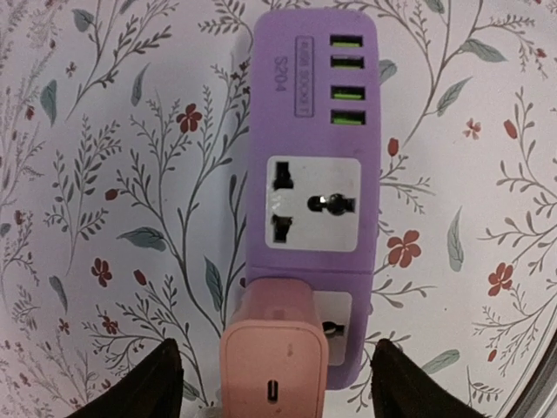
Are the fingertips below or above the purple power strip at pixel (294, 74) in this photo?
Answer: below
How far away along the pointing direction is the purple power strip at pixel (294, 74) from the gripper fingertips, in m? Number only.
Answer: 0.052
